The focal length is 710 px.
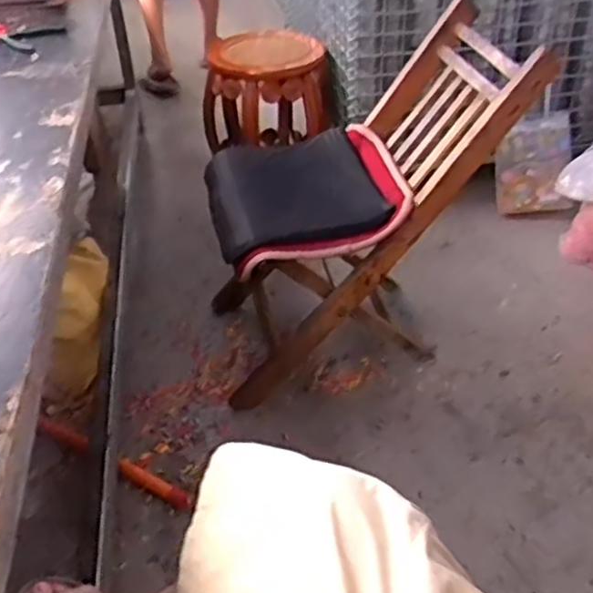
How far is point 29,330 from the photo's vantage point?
29.04 inches

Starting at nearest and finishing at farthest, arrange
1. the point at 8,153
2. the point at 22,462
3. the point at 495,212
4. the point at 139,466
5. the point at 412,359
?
the point at 22,462, the point at 8,153, the point at 139,466, the point at 412,359, the point at 495,212

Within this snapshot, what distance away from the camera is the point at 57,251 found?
88.1cm

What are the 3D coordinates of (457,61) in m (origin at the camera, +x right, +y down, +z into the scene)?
(0.283, -0.413, 1.229)

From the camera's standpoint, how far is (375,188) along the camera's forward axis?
128.5 centimetres

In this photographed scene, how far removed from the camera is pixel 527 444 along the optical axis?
4.211ft

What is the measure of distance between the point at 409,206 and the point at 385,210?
0.041 meters

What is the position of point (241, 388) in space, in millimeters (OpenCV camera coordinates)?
(-108, 181, 1398)

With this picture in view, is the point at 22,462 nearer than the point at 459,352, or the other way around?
the point at 22,462

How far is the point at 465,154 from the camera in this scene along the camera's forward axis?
1.087 meters

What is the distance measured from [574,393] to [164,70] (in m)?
1.751

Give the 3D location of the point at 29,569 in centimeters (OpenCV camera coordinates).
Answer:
(-45.7, 46.8, 122.9)

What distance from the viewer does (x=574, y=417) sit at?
1.286 metres

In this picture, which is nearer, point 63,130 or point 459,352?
point 63,130

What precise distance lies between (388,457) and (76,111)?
2.704ft

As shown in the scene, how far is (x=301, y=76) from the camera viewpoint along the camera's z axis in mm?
1751

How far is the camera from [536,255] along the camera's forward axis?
62.45 inches

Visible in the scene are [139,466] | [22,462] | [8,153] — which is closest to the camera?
[22,462]

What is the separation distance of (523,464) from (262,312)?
0.552 m

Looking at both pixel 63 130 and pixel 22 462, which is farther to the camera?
pixel 63 130

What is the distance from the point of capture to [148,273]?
1.661 m

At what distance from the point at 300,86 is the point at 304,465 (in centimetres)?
135.0

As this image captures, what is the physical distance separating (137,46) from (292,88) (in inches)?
35.24
